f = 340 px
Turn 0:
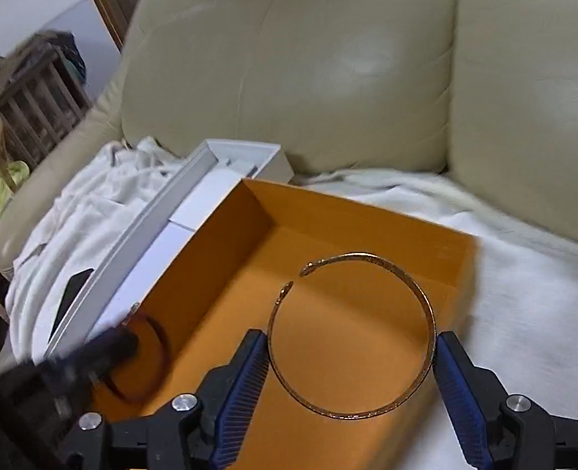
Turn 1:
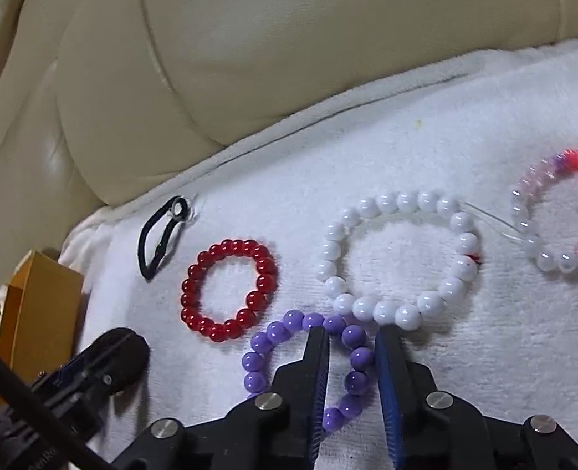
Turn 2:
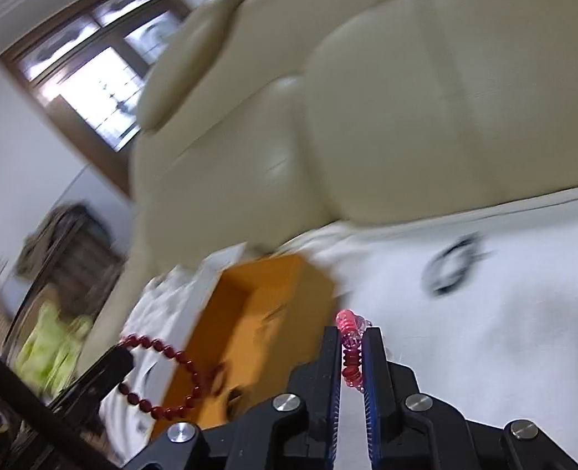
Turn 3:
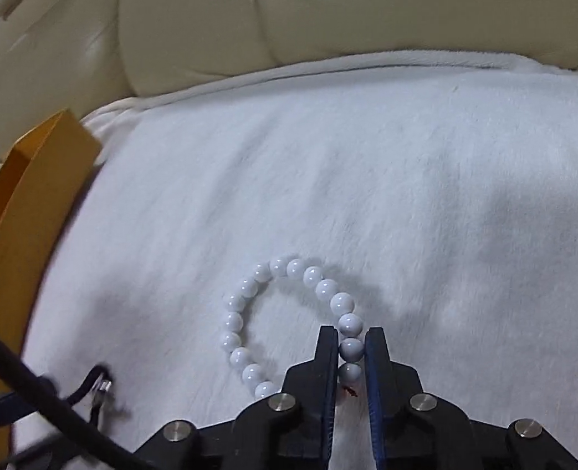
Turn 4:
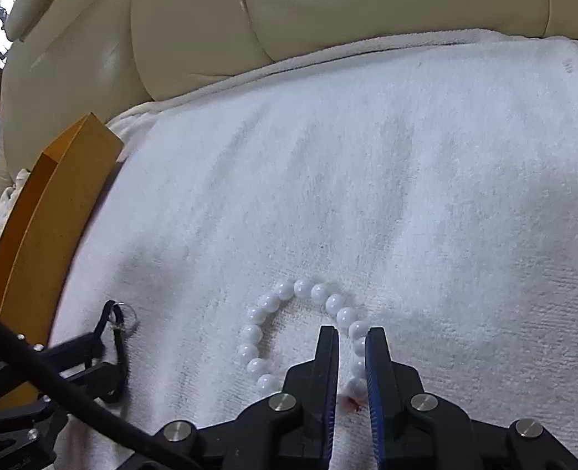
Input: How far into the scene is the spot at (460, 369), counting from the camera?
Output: 11.0 cm
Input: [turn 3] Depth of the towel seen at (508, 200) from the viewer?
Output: 13.8 cm
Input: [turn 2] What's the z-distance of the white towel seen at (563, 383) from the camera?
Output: 14.9 cm
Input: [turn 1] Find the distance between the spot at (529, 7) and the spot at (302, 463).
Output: 25.2 cm
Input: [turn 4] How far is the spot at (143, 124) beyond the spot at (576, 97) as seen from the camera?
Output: 25.4 cm
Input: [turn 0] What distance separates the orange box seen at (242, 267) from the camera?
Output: 30.2 cm
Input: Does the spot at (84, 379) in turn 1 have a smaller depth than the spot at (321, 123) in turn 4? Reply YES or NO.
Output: YES
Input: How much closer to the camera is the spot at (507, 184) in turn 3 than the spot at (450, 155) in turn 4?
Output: 2.2 cm
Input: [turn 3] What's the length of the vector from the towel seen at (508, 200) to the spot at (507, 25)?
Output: 16.2 cm
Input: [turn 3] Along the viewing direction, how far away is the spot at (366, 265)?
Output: 14.7 cm
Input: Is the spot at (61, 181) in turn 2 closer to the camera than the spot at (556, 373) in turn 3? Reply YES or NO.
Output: NO
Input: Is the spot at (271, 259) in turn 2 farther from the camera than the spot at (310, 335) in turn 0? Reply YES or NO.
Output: YES
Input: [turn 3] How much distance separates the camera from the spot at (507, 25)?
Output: 18.3 cm
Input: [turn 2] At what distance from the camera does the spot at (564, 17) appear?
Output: 17.3 cm
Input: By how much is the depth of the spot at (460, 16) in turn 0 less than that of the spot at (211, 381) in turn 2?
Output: 20.3 cm
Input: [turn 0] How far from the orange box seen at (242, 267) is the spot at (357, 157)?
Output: 15.8 cm
